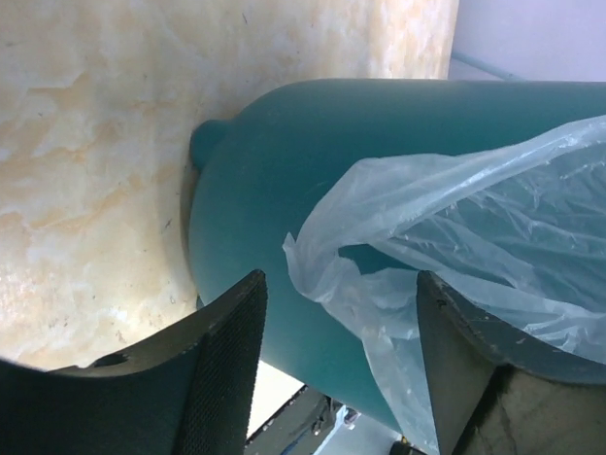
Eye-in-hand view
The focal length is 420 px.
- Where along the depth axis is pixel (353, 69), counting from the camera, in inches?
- 16.5 inches
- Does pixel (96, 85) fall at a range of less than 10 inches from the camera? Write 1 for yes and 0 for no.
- 1
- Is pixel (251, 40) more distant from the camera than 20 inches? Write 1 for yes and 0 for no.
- 0
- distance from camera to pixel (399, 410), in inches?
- 6.0 inches
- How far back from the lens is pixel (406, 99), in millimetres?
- 206 millimetres
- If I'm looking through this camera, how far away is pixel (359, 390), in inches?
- 7.7 inches
